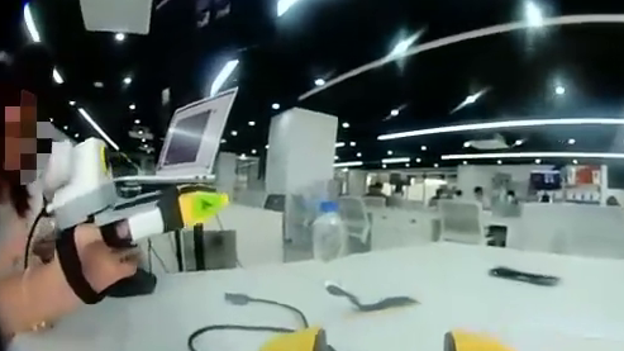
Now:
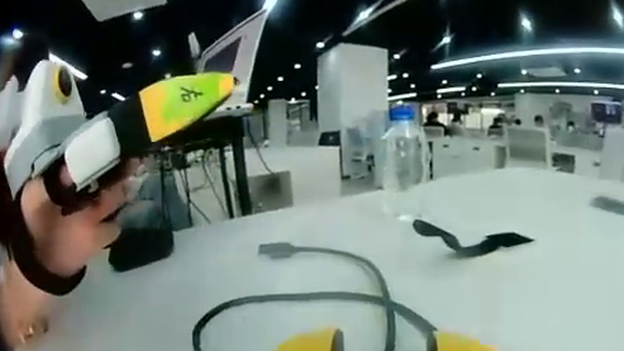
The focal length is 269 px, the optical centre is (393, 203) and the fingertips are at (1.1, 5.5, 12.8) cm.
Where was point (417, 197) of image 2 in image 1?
[338, 267]
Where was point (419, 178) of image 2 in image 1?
[339, 254]
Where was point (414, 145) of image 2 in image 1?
[337, 229]
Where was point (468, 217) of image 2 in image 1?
[376, 284]
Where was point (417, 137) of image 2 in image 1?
[339, 224]
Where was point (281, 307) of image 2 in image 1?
[246, 332]
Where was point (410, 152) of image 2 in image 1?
[334, 235]
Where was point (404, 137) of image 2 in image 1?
[330, 224]
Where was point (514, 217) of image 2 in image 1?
[414, 284]
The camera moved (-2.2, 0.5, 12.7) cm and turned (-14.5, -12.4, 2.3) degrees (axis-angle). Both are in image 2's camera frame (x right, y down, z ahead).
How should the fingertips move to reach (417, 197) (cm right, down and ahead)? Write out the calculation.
Same point in image 1: (338, 267)
Lens distortion: too large to triangulate
Estimated depth ≈ 34.1 cm
Right of the camera = (x − centre x) × depth / focal length = (417 − 393) × 34.1 / 269 = 3.0 cm
Down from the camera = (y − centre y) × depth / focal length = (197 − 203) × 34.1 / 269 = -0.8 cm
From the fingertips = (right, down, depth) − fingertips = (3.0, -0.8, 34.1) − (1.1, 5.5, 12.8) = (1.9, -6.3, 21.3) cm
Would closing now pinch that exact spot? no
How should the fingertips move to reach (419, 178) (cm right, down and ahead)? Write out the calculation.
Same point in image 1: (339, 254)
Lens distortion: too large to triangulate
Estimated depth ≈ 33.0 cm
Right of the camera = (x − centre x) × depth / focal length = (419 − 393) × 33.0 / 269 = 3.2 cm
Down from the camera = (y − centre y) × depth / focal length = (178 − 203) × 33.0 / 269 = -3.1 cm
From the fingertips = (right, down, depth) − fingertips = (3.2, -3.1, 33.0) − (1.1, 5.5, 12.8) = (2.1, -8.6, 20.2) cm
Would closing now pinch that exact spot? no
